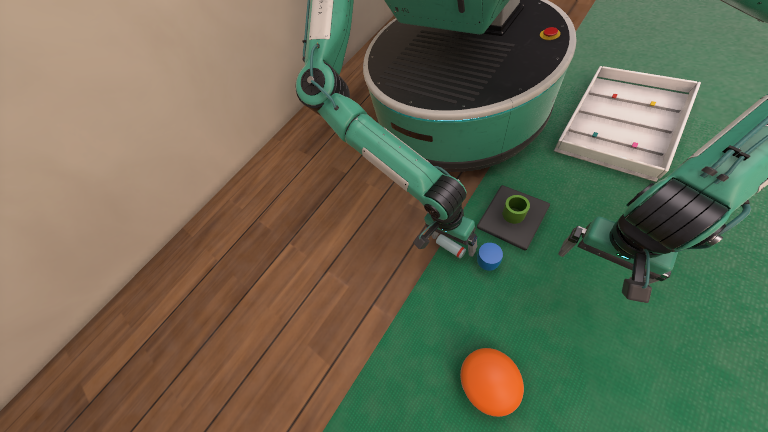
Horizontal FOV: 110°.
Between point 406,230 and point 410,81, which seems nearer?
point 410,81

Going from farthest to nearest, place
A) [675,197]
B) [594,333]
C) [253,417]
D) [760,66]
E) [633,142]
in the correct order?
[760,66]
[633,142]
[253,417]
[594,333]
[675,197]

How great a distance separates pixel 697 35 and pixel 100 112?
1.892 m

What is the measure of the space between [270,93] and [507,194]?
968 mm

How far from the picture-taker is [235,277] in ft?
2.879

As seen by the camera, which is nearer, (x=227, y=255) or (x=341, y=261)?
(x=341, y=261)

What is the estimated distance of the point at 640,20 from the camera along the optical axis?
1030 mm

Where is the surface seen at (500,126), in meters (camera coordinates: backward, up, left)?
(-0.680, 0.225, -0.292)

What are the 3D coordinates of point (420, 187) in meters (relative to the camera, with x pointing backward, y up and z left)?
(-0.547, 0.058, -0.074)

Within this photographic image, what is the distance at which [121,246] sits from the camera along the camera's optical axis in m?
0.902

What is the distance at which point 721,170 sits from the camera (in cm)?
32.4

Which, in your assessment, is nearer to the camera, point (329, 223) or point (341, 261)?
point (341, 261)

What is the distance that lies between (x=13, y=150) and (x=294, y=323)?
0.785 m

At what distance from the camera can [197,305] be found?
2.816ft

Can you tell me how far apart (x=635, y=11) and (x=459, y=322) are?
1.384 meters

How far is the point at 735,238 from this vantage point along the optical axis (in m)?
0.629

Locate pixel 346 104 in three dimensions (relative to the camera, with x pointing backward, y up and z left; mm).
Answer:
(-578, 238, 80)

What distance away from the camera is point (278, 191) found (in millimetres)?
1018

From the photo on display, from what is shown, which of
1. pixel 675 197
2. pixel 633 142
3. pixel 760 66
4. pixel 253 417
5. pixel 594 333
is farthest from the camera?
pixel 760 66

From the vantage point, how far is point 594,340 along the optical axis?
595mm

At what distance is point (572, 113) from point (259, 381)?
48.68 inches

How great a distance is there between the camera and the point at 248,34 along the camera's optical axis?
934 mm

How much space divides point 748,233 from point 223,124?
1.528 meters
